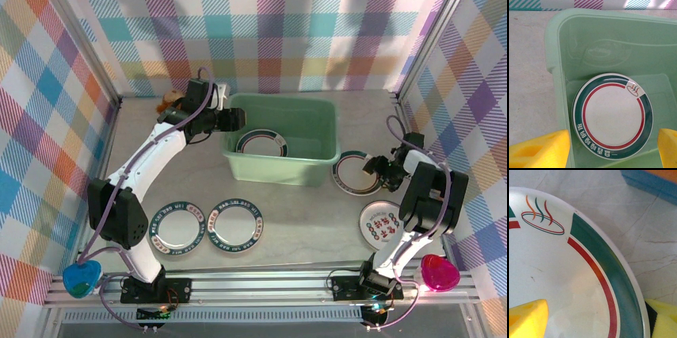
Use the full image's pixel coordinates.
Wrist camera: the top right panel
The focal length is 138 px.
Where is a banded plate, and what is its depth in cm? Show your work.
Pixel: (612, 115)
Opposite edges: (612, 73), (612, 159)
Span in the image = 159 − 73 = 86 px
Physical span ≈ 17.7 cm
Depth = focal length × physical span / span in the image = 138 × 17.7 / 86 = 28.4 cm
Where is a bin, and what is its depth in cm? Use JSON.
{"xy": [554, 70], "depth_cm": 13.0}
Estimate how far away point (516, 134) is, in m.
0.26
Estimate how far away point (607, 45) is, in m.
0.23
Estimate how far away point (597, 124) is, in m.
0.28
